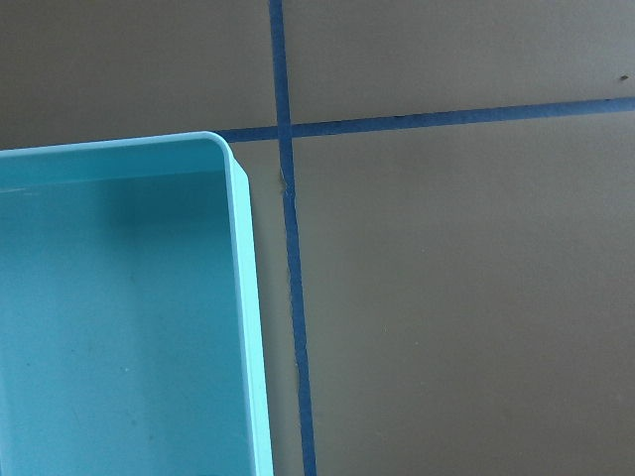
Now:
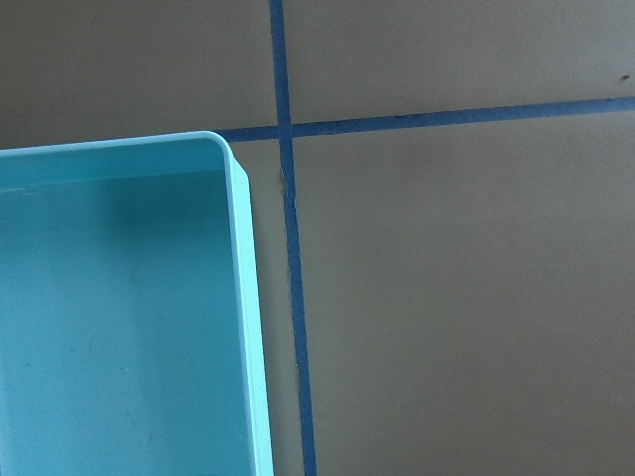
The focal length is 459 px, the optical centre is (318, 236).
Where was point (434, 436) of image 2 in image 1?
[433, 436]
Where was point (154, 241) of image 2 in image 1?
[154, 241]
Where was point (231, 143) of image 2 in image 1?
[231, 143]
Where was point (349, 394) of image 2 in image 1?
[349, 393]
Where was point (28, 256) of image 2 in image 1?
[28, 256]
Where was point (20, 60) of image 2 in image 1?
[20, 61]
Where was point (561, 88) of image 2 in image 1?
[560, 89]
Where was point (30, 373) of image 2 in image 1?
[30, 373]
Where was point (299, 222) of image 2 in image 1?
[298, 222]
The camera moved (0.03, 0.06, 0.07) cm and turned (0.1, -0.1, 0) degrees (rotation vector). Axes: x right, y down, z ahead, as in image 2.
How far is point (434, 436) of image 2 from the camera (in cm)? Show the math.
In image 1: (433, 436)
Lens distortion: small
With the camera's turn undone = (433, 436) rotated by (-0.1, 0.1, 0) degrees = (434, 437)
Disparity in y = 437 − 436 = 1 px, too small to triangulate
Estimated depth ≈ 36.5 cm
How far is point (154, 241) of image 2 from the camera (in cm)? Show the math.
In image 1: (154, 241)
Lens distortion: small
With the camera's turn undone = (154, 241) rotated by (-0.1, 0.1, 0) degrees = (155, 242)
Disparity in x = 155 − 154 = 1 px, too small to triangulate
Estimated depth ≈ 36.0 cm
